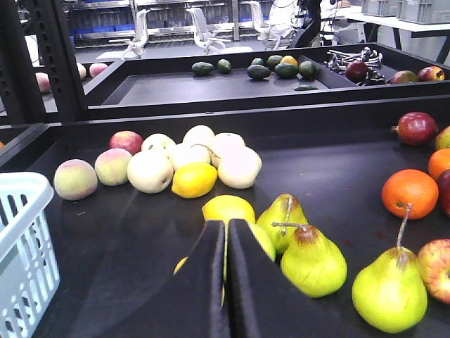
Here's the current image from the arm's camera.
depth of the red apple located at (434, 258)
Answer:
approximately 40.2 centimeters
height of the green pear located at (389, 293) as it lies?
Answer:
approximately 9.0 centimeters
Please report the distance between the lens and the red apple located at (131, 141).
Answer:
approximately 78.3 centimeters
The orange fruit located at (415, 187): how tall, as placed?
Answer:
approximately 7.1 centimeters
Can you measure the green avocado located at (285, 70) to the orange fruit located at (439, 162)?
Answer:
approximately 88.8 centimeters
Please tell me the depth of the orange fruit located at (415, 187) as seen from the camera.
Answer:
approximately 53.1 centimeters
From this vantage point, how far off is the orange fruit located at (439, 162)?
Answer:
approximately 61.6 centimeters
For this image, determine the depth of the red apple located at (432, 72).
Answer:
approximately 110.0 centimeters
